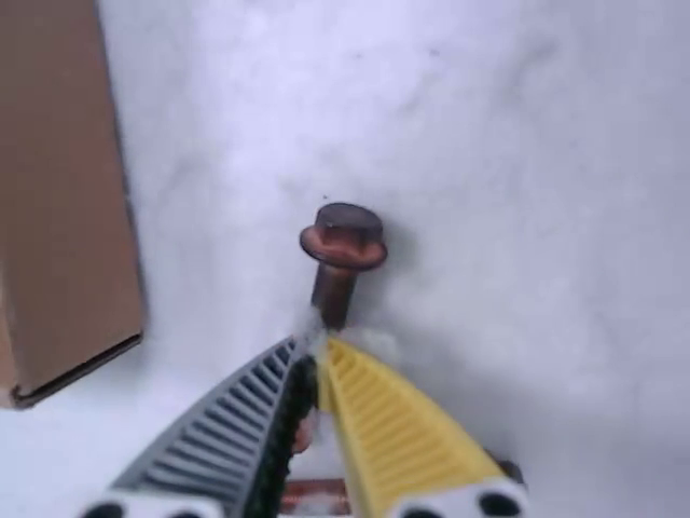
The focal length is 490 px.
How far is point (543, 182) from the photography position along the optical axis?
11.0 centimetres

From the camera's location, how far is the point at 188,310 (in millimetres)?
150

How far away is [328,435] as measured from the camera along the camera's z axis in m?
0.145

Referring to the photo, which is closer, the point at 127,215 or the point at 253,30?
the point at 253,30

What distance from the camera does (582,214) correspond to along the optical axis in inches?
4.30

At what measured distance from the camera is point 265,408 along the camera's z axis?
0.100 m

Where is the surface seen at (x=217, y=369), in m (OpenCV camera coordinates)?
(-0.041, 0.034, 0.153)

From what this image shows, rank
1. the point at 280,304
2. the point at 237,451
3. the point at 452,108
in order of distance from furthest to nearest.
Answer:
1. the point at 280,304
2. the point at 452,108
3. the point at 237,451

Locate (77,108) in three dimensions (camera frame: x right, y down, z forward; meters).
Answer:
(-0.068, -0.038, 0.123)

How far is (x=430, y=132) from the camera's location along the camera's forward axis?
11.4cm

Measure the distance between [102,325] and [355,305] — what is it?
0.071 metres

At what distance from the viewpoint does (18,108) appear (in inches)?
4.19

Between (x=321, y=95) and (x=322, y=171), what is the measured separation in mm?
18

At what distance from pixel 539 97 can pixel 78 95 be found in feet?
0.364

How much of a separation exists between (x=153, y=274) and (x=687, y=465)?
15.3cm

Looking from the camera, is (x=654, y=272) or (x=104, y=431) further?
(x=104, y=431)

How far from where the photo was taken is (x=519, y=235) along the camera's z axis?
0.115m

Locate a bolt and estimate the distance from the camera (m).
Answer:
(340, 254), 0.111 m
